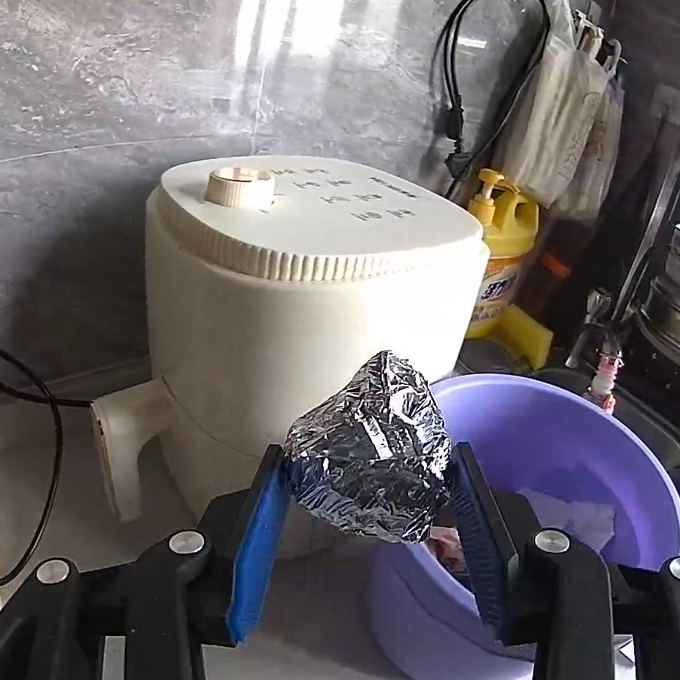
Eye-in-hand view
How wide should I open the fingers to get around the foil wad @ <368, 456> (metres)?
Approximately 0.04 m.
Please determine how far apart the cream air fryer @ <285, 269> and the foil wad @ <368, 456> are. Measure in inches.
Approximately 4 in.
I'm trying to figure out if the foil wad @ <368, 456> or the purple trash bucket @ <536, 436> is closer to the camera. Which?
The foil wad.
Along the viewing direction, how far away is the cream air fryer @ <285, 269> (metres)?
Approximately 0.20 m.
